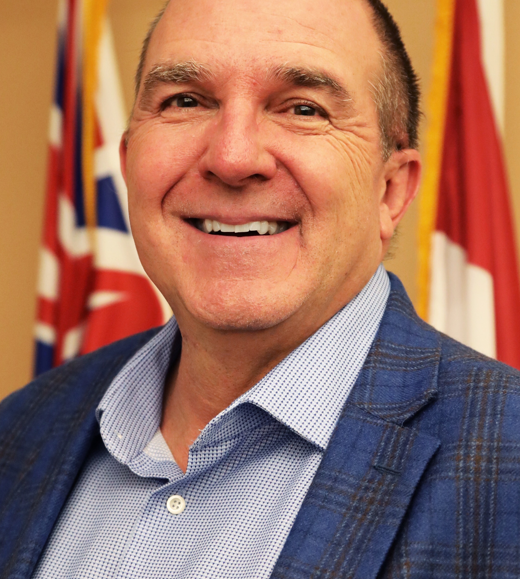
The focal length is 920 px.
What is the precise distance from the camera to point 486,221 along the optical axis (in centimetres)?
210

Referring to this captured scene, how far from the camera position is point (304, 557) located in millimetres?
914

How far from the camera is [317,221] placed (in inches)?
42.9

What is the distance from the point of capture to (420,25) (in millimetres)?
2433

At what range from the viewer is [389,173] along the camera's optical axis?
1.22m

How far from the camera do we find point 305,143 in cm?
109

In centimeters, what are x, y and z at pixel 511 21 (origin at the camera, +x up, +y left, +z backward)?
(68, -64, -236)

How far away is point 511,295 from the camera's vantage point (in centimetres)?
209

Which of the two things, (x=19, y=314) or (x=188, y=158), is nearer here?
(x=188, y=158)

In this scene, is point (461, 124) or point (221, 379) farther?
point (461, 124)

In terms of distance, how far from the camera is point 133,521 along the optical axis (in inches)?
41.7

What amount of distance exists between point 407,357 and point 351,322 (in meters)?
0.08

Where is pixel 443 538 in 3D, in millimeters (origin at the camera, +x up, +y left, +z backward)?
(-247, -182, -913)

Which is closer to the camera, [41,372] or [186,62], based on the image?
[186,62]

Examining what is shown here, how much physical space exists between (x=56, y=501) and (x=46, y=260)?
1336 mm

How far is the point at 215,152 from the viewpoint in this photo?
3.47ft

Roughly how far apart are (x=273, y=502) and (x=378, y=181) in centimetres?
44

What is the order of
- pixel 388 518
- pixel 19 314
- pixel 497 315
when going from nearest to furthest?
pixel 388 518 → pixel 497 315 → pixel 19 314

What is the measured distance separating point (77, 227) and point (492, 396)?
5.18 ft

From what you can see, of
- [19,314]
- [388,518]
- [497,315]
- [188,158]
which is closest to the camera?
[388,518]

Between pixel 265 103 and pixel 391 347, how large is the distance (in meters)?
0.33

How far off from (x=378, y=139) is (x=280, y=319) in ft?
0.92

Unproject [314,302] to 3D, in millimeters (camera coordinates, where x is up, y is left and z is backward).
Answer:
(-15, -65, -1093)
